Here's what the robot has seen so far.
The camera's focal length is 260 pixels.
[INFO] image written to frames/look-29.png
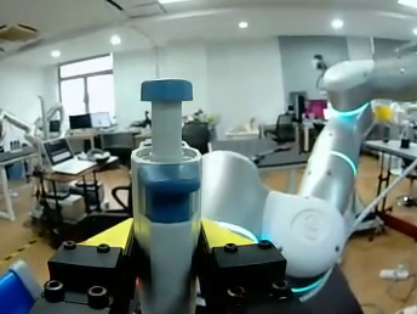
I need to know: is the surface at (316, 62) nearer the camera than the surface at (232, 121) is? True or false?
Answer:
True
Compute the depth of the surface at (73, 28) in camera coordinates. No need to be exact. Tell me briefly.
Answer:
3.4 m from the camera.
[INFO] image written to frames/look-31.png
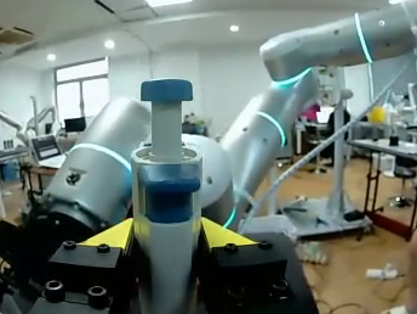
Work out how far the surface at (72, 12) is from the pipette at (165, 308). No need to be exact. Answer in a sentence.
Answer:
I get 3.8 m.
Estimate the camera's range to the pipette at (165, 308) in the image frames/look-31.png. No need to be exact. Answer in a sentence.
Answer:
The pipette at (165, 308) in the image frames/look-31.png sits about 0.1 m away.
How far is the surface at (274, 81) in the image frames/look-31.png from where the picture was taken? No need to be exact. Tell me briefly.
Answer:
0.5 m from the camera.
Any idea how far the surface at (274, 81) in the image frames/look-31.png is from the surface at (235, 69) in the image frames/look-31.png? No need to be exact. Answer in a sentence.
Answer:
They're about 4.9 m apart.
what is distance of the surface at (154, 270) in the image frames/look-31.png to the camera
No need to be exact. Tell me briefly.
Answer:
Looks like 0.1 m.
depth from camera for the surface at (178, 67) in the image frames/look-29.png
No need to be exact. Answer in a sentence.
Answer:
I'd estimate 5.1 m.
